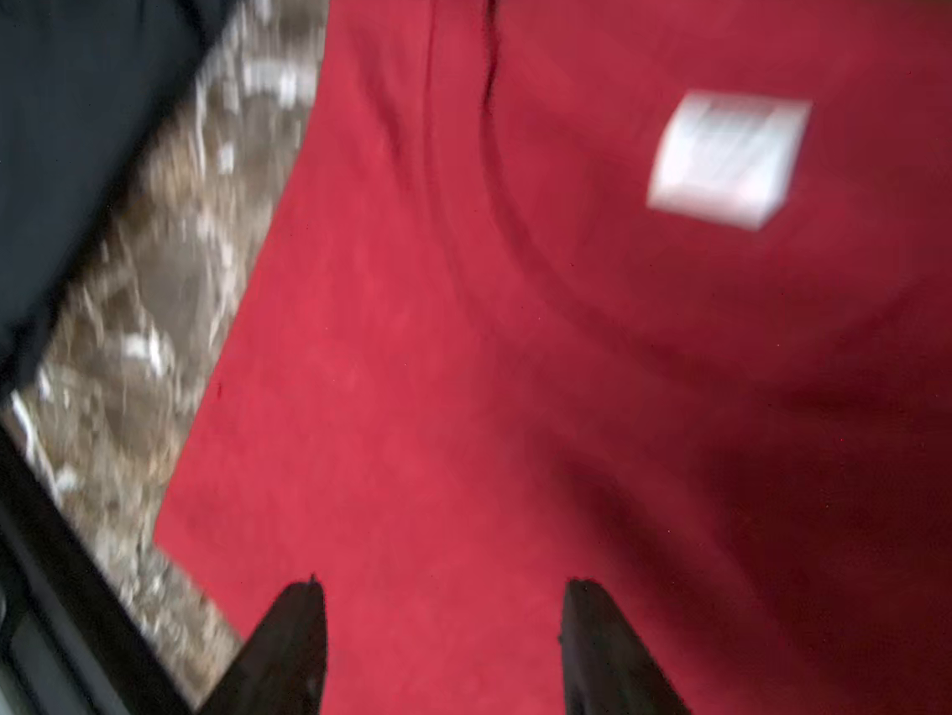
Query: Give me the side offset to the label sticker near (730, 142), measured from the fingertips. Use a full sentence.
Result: For the fingers to line up with the label sticker near (730, 142), the hand should shift 6.6 centimetres to the right.
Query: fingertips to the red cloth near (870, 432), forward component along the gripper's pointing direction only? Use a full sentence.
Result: The axial distance from the jaws to the red cloth near (870, 432) is 3.0 centimetres.
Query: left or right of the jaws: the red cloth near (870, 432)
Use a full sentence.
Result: Relative to the end effector, the red cloth near (870, 432) falls on the right.
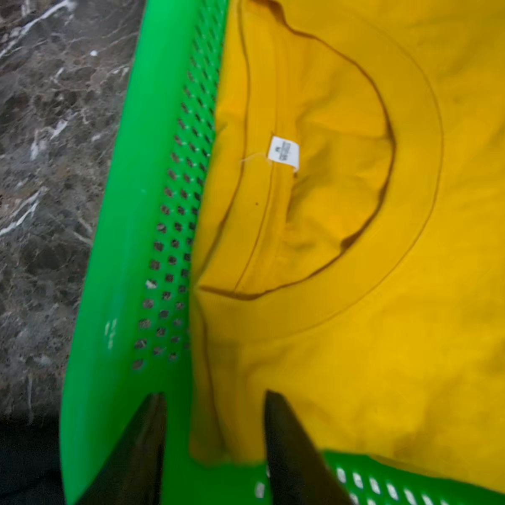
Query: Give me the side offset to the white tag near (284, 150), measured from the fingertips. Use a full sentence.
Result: For the fingers to line up with the white tag near (284, 150), the hand should shift 3.6 centimetres to the right.
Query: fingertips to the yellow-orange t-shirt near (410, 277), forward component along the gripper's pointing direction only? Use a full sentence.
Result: The axial distance from the jaws to the yellow-orange t-shirt near (410, 277) is 4.9 centimetres.
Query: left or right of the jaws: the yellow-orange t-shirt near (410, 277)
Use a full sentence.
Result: Relative to the end effector, the yellow-orange t-shirt near (410, 277) falls on the right.
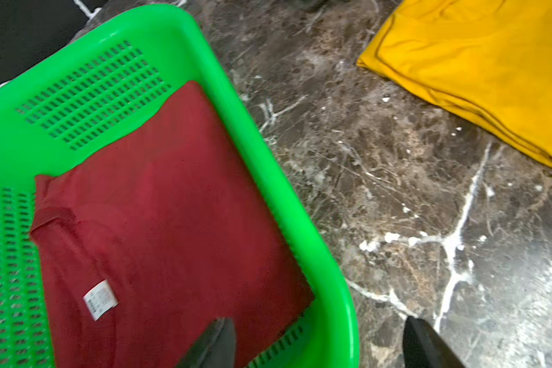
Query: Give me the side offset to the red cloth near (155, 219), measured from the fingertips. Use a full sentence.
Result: For the fingers to line up with the red cloth near (155, 219), the hand should shift 16.3 centimetres to the left.
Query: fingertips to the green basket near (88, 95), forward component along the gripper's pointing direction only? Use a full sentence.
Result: The axial distance from the jaws to the green basket near (88, 95) is 24.9 centimetres.
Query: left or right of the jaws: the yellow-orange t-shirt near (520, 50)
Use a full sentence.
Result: Relative to the end effector, the yellow-orange t-shirt near (520, 50) falls on the right.
